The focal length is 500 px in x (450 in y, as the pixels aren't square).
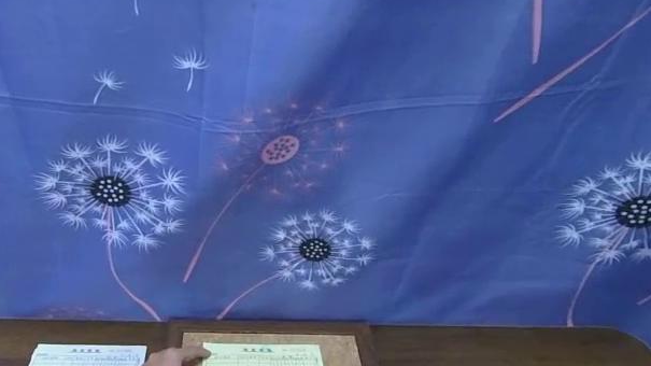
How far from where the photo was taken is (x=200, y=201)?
566 millimetres

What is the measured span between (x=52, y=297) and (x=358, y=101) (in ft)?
1.726

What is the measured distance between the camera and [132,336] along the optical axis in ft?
2.319

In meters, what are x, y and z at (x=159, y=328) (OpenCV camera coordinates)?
(-0.251, 0.249, 0.721)

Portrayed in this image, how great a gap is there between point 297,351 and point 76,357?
0.323 metres

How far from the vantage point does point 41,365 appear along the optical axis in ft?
2.041

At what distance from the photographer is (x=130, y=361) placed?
651mm

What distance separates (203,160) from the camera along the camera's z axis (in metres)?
0.529

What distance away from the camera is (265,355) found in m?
0.685

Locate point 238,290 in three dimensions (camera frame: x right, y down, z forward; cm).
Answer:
(-12.2, 17.2, 70.2)

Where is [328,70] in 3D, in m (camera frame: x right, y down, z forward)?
(0.000, -0.115, 0.494)

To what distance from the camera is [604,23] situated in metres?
0.537

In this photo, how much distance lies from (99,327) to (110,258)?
0.190 meters

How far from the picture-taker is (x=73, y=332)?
69.9 cm

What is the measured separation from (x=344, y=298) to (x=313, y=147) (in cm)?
29.3

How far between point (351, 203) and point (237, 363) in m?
0.293

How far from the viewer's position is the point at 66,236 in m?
0.592

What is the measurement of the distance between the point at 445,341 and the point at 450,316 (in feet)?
0.140
